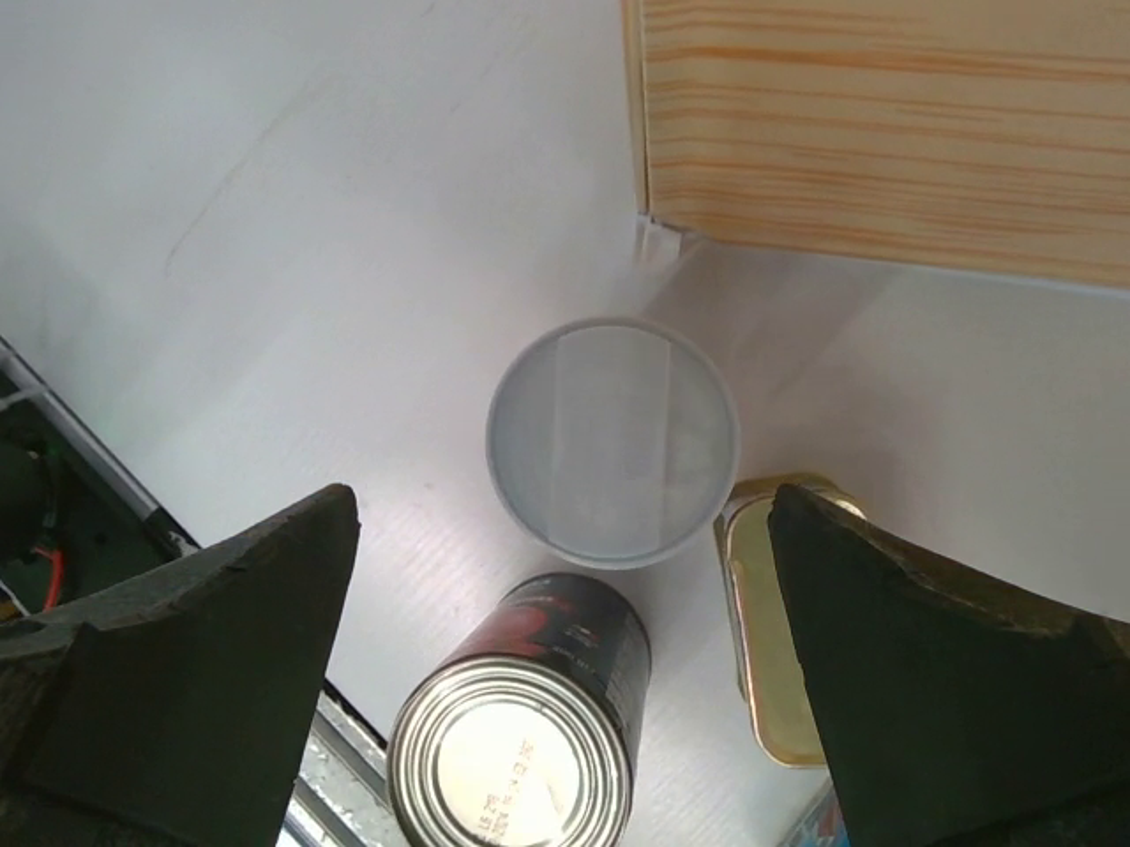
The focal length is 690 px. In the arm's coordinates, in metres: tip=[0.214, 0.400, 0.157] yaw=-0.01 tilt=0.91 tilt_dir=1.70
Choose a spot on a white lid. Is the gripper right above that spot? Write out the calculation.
White lid: at (613, 440)
Where the gripper would land: (581, 489)
Offset right in the picture ≈ 0.009 m
Offset up in the picture ≈ 0.013 m
Picture right, in the arm's axes = (cos(yaw), sin(yaw)) = (cos(-0.01), sin(-0.01)) = (1.000, -0.010)
Picture up, in the arm's axes = (-sin(yaw), cos(yaw)) = (0.010, 1.000)
Move = offset right × picture right + offset up × picture up = 0.009 × (1.000, -0.010) + 0.013 × (0.010, 1.000) = (0.009, 0.013) m
Goal = tip + move = (0.214, 0.400) + (0.009, 0.013) = (0.223, 0.413) m
Length of the move = √(0.009² + 0.013²) = 0.016 m
Lined up (within 0.02 m)? 0.016 < 0.02, so yes
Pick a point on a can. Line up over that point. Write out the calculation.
Can: at (516, 742)
Where the gripper would land: (581, 489)
Offset right in the picture ≈ -0.021 m
Offset up in the picture ≈ -0.074 m
Picture right, in the arm's axes = (cos(yaw), sin(yaw)) = (cos(-0.01), sin(-0.01)) = (1.000, -0.010)
Picture up, in the arm's axes = (-sin(yaw), cos(yaw)) = (0.010, 1.000)
Move = offset right × picture right + offset up × picture up = -0.021 × (1.000, -0.010) + (-0.074) × (0.010, 1.000) = (-0.022, -0.074) m
Goal = tip + move = (0.214, 0.400) + (-0.022, -0.074) = (0.192, 0.326) m
Length of the move = √((-0.022)² + (-0.074)²) = 0.077 m
Already lined up (within 0.02 m)? 0.077 ≥ 0.02, so no
